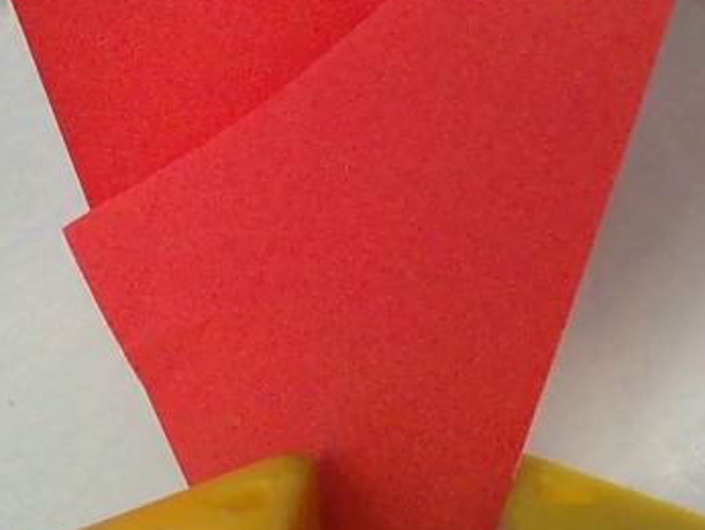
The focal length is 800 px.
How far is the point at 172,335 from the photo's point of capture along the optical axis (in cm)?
11.3

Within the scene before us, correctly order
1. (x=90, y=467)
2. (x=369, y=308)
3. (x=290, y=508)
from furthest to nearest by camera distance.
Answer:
(x=90, y=467)
(x=369, y=308)
(x=290, y=508)

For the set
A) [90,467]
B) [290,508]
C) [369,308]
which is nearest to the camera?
[290,508]

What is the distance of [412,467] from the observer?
9.9cm

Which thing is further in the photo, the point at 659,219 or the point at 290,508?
the point at 659,219

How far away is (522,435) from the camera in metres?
0.095

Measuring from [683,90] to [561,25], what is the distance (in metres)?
0.025

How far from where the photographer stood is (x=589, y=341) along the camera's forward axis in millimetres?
112

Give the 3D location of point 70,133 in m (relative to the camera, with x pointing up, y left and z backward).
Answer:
(0.019, 0.041, -0.117)

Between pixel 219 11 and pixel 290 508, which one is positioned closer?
pixel 290 508

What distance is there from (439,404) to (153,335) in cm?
4.2

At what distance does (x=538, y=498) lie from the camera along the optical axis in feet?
0.261

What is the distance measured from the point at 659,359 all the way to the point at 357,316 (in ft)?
0.142

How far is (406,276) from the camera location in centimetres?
10.1

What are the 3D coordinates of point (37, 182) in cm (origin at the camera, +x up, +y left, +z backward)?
(1.2, 4.7, -12.0)

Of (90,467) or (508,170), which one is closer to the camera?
(508,170)

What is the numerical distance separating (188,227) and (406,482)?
0.044 meters

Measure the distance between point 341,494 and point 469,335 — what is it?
0.99 inches

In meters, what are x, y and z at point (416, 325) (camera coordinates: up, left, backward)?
(-0.007, -0.008, -0.100)

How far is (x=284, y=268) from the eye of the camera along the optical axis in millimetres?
106

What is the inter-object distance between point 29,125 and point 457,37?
2.56 inches

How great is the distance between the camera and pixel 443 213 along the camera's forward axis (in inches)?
3.89

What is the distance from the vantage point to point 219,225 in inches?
4.27
